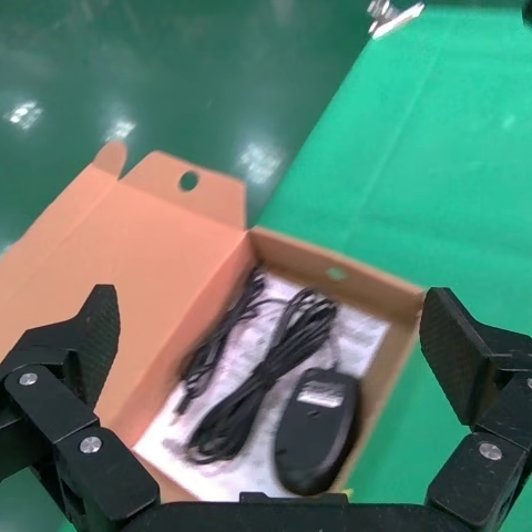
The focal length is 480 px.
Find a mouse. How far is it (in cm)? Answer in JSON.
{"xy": [316, 435], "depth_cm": 36.1}
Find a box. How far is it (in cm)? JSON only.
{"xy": [143, 232], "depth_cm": 49.3}
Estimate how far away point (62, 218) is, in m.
0.54
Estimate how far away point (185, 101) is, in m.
0.64
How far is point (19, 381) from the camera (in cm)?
10.5
